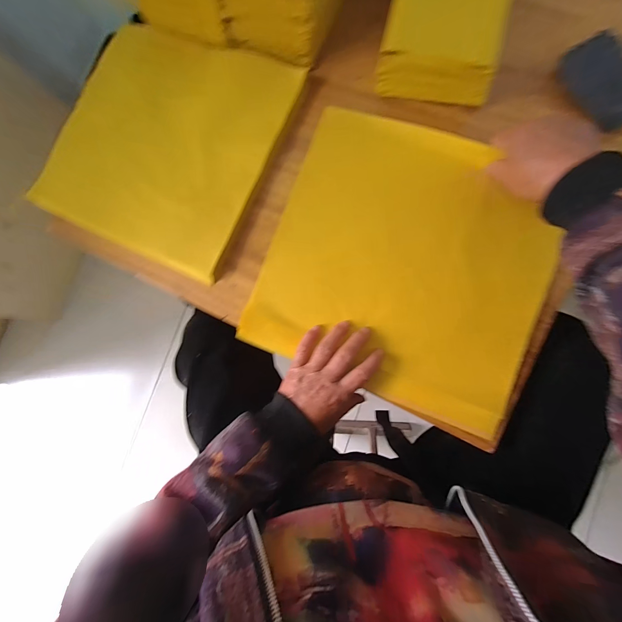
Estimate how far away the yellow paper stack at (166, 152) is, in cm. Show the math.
Opposite edges: (228, 48), (133, 253)
Real span ~ 31.2 cm
Span in pixels = sqrt((228 - 133)**2 + (253 - 48)**2) = 226 px
Focal length ~ 280 px
Distance from the camera = focal length * real span / span in pixels = 280 * 31.2 / 226 = 38.7 cm
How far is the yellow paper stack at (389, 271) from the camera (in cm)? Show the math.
Opposite edges: (283, 213), (539, 317)
Real span ~ 32.9 cm
Span in pixels = sqrt((539 - 283)**2 + (317 - 213)**2) = 276 px
Distance from the camera = focal length * real span / span in pixels = 280 * 32.9 / 276 = 33.4 cm
